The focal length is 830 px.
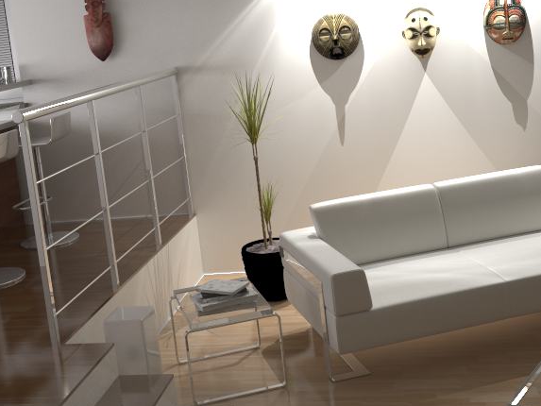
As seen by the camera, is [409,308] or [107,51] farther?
[107,51]

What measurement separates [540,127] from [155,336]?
2.89 meters

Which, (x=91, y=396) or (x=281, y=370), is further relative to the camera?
(x=281, y=370)

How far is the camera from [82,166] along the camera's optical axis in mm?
5970

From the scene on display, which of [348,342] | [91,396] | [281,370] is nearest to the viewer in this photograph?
[91,396]

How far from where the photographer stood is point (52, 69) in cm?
583

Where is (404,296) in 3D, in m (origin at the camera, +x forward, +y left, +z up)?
(4.00, -0.64, -0.44)

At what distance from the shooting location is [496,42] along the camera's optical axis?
5274 millimetres

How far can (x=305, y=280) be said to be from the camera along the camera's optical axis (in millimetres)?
4268

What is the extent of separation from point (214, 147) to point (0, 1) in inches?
76.4

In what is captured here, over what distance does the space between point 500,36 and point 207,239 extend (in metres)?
2.43

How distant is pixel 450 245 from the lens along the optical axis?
15.2 ft

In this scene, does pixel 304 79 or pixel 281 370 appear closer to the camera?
pixel 281 370

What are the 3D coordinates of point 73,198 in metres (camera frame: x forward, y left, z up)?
(6.04, 1.44, 0.03)

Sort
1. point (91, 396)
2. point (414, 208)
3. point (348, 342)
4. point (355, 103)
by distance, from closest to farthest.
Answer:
point (91, 396) → point (348, 342) → point (414, 208) → point (355, 103)

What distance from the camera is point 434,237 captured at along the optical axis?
4616mm

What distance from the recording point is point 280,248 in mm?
4653

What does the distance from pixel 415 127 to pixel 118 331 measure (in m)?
2.58

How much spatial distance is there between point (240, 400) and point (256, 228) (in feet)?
6.51

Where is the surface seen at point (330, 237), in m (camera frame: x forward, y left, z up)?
(4.48, -0.32, -0.18)

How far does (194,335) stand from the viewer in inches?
192

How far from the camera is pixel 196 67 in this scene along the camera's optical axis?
565 centimetres

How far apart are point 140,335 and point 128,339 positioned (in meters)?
0.06
